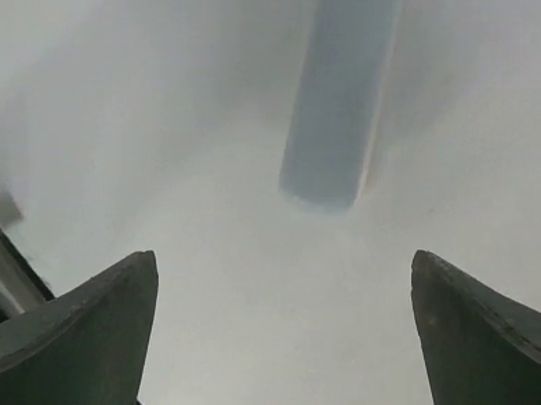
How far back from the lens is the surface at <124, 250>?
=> 26.9 centimetres
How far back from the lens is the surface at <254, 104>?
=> 24.4 centimetres
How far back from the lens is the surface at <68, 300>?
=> 10.6 centimetres
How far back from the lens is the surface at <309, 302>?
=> 25.0 centimetres
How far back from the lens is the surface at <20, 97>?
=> 27.1 centimetres
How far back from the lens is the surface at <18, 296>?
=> 27.9 centimetres
